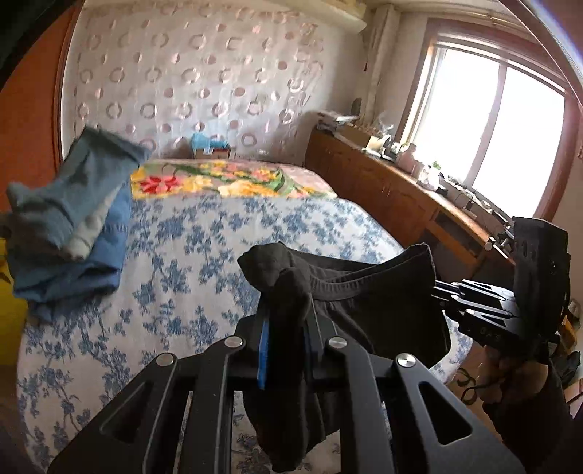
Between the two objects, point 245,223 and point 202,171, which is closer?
point 245,223

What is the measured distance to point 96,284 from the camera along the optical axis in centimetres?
18.5

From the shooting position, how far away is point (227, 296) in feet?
0.889

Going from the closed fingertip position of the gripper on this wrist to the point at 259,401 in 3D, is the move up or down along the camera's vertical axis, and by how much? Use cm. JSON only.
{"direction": "down", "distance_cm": 4.2}

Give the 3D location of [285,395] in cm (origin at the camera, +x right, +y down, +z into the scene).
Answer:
(0.0, 6.9, 9.1)

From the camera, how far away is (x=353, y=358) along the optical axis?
0.065 meters

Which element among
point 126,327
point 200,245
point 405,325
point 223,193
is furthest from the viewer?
point 223,193

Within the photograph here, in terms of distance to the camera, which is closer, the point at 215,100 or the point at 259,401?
the point at 259,401

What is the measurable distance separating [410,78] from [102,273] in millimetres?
2436

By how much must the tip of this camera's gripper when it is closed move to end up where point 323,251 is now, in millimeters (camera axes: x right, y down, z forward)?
(66, -29, 265)

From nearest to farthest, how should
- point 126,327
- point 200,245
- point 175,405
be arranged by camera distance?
1. point 175,405
2. point 126,327
3. point 200,245

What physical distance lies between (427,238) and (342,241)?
4.173ft

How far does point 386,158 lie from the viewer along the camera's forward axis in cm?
173.2

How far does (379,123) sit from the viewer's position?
1812 millimetres

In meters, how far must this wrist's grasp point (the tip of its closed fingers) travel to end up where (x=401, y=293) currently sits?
0.085

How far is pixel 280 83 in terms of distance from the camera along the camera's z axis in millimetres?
1709

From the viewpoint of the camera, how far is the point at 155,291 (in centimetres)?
24.2

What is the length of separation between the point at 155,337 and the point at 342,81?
262.8 cm

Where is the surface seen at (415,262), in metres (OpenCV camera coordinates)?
(0.094, 0.011, 0.145)

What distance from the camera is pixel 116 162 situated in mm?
223

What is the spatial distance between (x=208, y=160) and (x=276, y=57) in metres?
1.252

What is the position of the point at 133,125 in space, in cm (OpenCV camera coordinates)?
(-131.0, -105.3, 141.4)

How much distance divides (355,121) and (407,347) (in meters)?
2.374

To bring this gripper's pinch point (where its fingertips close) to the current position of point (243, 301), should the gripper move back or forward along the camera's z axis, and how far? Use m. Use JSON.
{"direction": "forward", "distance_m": 0.140}

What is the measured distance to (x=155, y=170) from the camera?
1.056 m

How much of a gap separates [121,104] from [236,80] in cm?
103.4

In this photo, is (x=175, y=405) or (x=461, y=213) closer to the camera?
(x=175, y=405)
